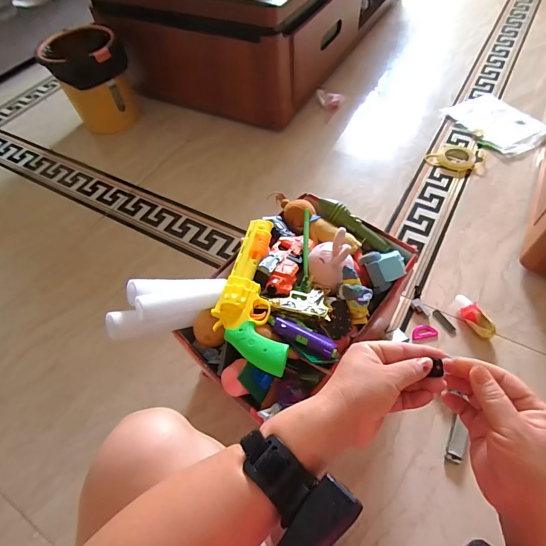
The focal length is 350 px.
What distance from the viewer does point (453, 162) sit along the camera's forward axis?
1.129 m

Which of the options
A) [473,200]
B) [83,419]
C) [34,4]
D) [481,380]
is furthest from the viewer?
[34,4]

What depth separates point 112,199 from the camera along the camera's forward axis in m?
1.152

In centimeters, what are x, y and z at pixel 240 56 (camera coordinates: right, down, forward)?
(-10.9, -72.4, 116.5)

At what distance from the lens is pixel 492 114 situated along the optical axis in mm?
1255

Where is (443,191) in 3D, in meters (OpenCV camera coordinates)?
(0.522, -0.248, 1.065)

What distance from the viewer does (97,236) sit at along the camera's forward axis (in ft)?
3.414

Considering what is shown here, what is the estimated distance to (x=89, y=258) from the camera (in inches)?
38.96

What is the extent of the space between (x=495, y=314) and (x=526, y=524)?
0.652 metres

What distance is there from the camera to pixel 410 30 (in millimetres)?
1702

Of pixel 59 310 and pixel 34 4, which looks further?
pixel 34 4

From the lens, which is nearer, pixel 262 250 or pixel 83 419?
pixel 262 250

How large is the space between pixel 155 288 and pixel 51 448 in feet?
1.593

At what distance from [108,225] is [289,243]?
704 mm

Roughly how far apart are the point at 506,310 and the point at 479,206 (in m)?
0.346

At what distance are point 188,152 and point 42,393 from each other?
95.5 cm

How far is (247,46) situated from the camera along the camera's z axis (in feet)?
3.612

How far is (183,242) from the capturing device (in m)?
1.026

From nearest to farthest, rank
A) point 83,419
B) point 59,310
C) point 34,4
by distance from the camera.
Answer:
point 83,419, point 59,310, point 34,4

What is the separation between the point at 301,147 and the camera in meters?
1.278

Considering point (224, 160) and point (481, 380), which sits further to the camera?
point (224, 160)

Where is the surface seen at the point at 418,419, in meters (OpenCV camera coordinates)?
(0.298, 0.299, 0.712)

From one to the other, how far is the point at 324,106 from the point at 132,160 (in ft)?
2.496
